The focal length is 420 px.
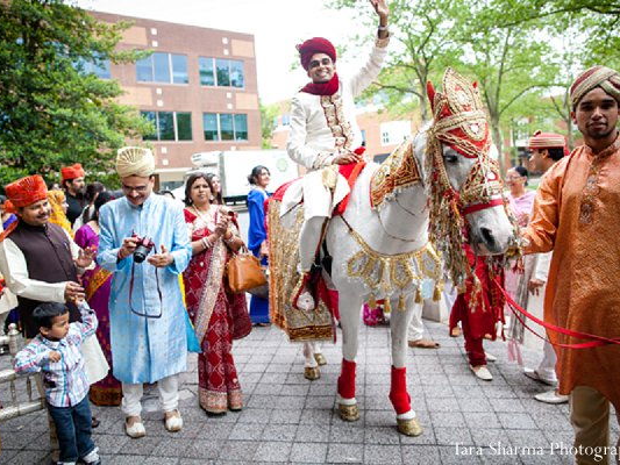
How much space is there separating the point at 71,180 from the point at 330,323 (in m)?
4.42

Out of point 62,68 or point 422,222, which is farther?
point 62,68

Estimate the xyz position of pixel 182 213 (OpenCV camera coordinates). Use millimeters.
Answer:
(-1055, -158, 3430)

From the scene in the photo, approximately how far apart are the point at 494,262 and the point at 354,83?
2135 millimetres

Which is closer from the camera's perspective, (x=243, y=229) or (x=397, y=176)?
(x=397, y=176)

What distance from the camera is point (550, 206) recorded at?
2448 mm

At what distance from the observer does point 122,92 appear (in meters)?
10.3

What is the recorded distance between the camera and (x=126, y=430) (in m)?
3.31

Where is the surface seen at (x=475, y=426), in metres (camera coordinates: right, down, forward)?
(1.23, 1.45, 3.17)

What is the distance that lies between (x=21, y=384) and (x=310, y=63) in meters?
4.32

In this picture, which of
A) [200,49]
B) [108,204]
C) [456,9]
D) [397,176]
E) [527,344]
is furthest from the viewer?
[200,49]

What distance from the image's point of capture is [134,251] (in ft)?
9.54

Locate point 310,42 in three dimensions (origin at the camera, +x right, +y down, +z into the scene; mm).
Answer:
(-1, -1506, 3325)

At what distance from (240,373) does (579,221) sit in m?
3.41

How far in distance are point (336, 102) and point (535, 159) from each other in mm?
1937

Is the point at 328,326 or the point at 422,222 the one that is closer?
the point at 422,222

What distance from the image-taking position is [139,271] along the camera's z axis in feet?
10.4

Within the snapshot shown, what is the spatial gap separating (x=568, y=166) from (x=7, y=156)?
9739 millimetres

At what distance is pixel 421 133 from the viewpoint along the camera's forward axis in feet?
7.92

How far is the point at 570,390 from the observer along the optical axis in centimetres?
231

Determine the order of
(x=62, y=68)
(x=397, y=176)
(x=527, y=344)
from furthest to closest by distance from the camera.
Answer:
(x=62, y=68)
(x=527, y=344)
(x=397, y=176)

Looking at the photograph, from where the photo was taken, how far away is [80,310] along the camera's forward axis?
2.87 meters

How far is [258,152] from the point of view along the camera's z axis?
81.7 feet
